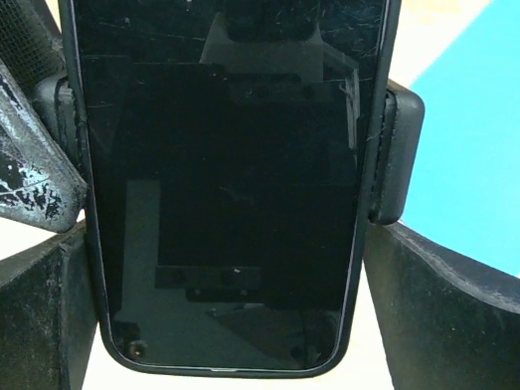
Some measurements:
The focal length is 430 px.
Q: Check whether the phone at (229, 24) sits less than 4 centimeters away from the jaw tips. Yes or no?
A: no
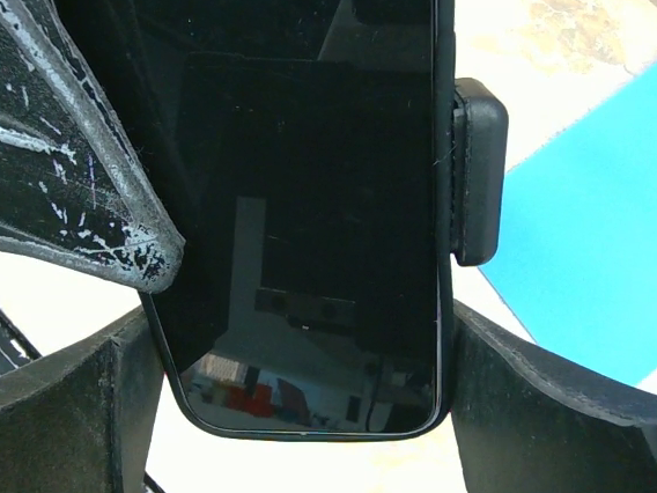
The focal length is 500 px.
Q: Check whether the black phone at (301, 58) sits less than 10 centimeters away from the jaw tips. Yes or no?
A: yes
